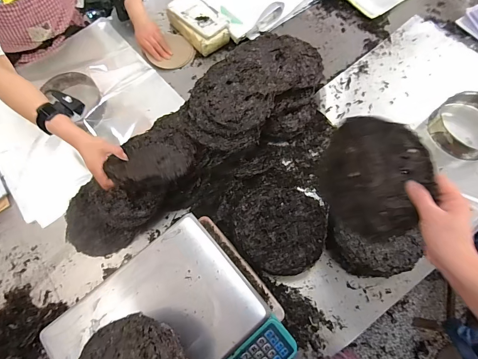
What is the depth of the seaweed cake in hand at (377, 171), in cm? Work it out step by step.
Edges: (376, 117), (376, 241)
True size ≈ 20.3 cm
Size in the image = 241 - 117 = 124 px
Focal length ≈ 290 px
Depth = focal length × true size / size in the image = 290 × 20.3 / 124 = 47.5 cm
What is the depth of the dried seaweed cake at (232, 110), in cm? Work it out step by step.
Edges: (253, 63), (206, 148)
True size ≈ 23.2 cm
Size in the image = √((253 - 206)² + (148 - 63)²) = 97 px
Depth = focal length × true size / size in the image = 290 × 23.2 / 97 = 69.4 cm
